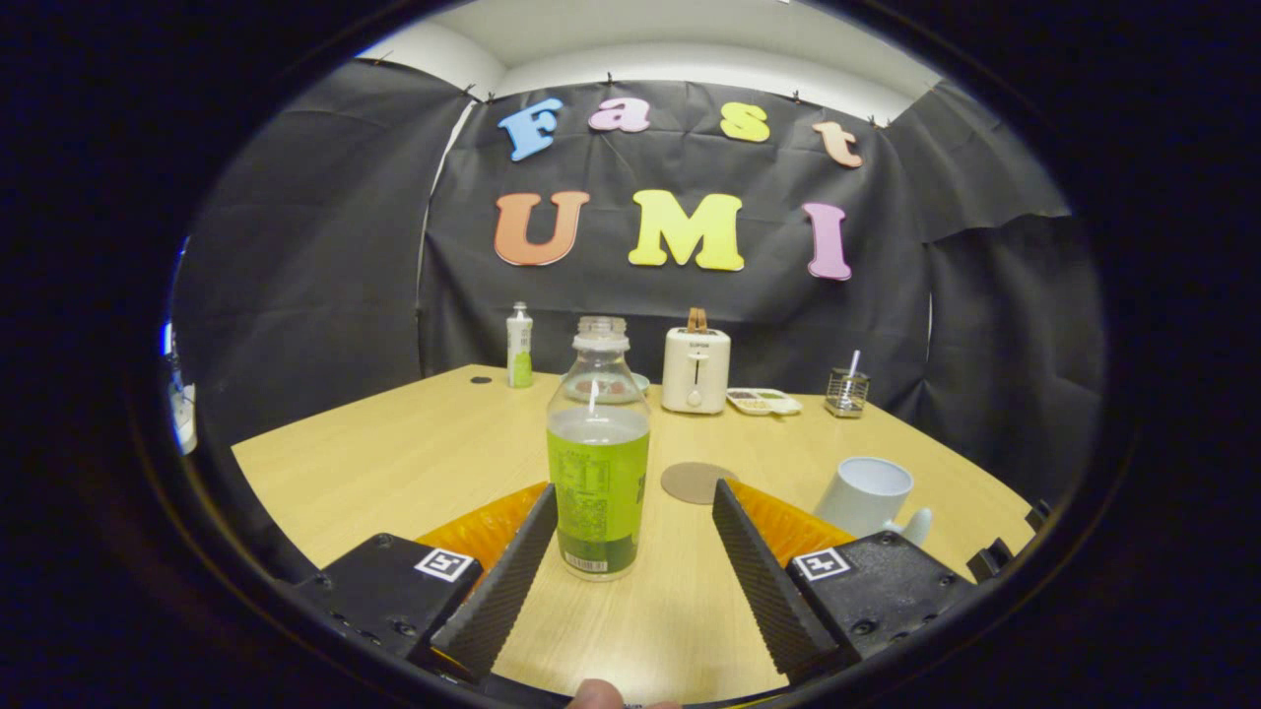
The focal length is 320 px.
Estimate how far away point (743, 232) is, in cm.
85.0
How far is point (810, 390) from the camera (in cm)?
87.5
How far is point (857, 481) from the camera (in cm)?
19.9
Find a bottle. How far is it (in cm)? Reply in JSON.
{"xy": [598, 457], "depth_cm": 15.0}
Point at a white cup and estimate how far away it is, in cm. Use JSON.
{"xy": [865, 496], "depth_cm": 16.2}
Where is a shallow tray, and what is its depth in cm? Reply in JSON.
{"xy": [764, 401], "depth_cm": 62.7}
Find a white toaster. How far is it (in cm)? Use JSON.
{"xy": [696, 369], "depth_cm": 56.6}
